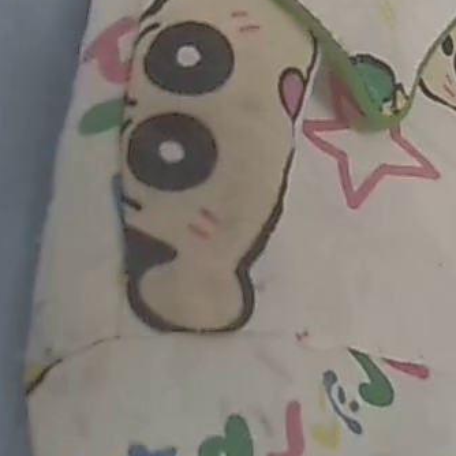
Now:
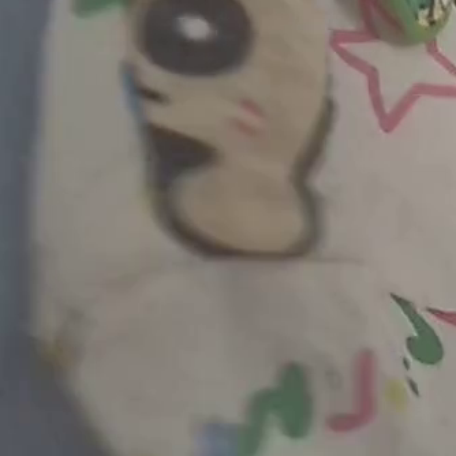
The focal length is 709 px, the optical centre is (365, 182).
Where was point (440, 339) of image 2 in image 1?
[392, 385]
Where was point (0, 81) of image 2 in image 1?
[39, 185]
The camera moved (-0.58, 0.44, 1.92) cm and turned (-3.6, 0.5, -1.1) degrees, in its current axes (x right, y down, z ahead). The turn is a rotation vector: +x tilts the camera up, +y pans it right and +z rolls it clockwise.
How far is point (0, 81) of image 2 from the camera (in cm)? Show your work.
Same point in image 1: (39, 185)
Lens distortion: too large to triangulate
Estimated depth: about 6.6 cm
